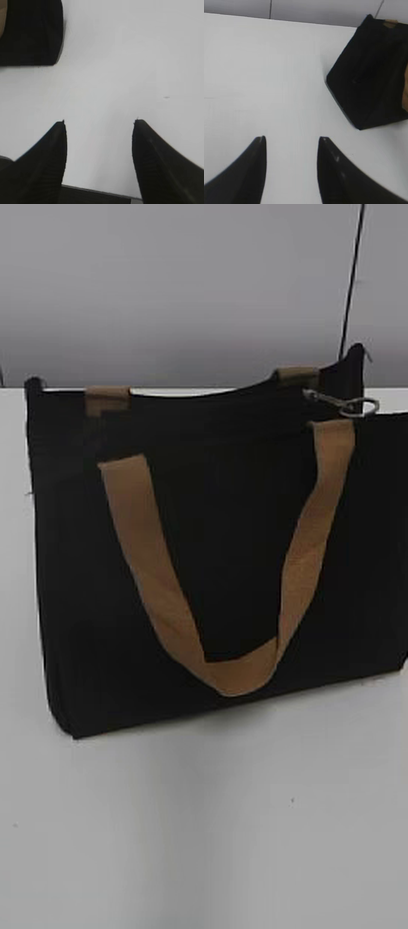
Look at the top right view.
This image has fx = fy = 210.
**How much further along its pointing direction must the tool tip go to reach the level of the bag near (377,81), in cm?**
22.4 centimetres

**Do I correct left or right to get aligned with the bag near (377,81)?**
right

